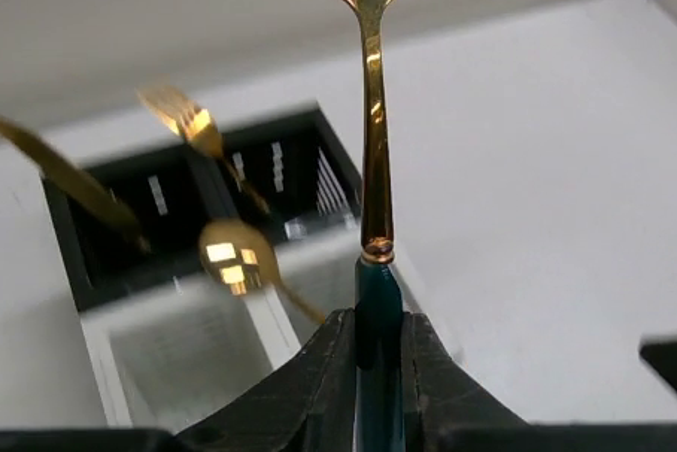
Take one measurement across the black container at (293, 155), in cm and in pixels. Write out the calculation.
Real span ≈ 18.5 cm
Edges: (59, 247), (349, 158)
Span in pixels = √((349 − 59)² + (247 − 158)²) = 303 px
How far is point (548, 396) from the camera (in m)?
0.470
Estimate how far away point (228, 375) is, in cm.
41.3
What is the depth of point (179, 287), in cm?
33.2
